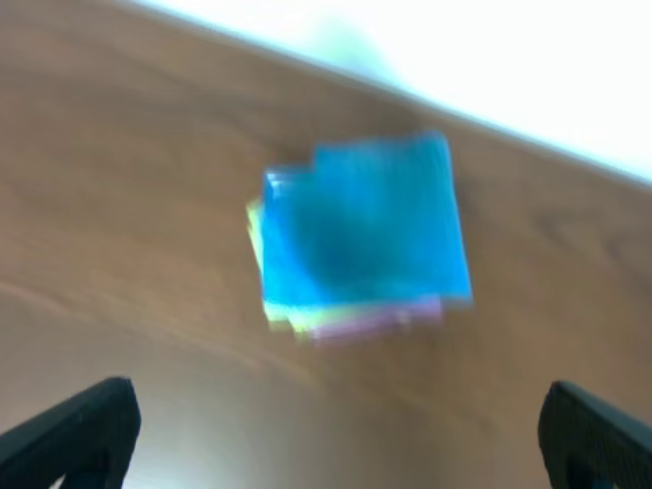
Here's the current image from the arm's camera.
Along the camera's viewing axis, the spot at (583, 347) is 48.3 centimetres out.
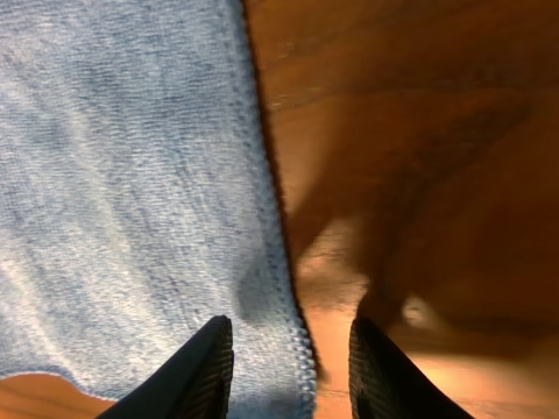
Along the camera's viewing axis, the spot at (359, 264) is 8.7 centimetres out.
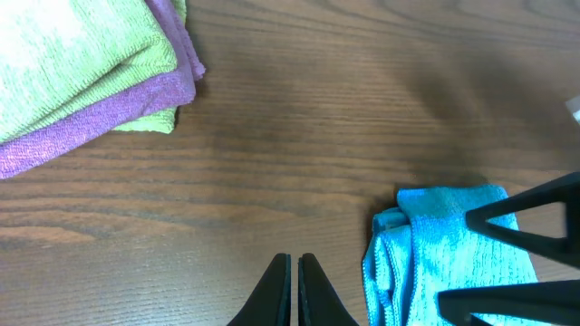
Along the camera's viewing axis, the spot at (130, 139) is 24.8 centimetres out.
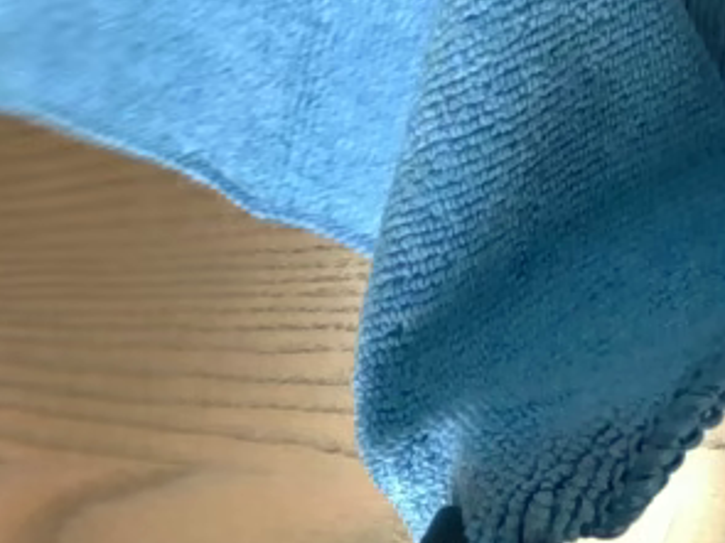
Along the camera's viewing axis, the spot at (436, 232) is 12.2 centimetres out.
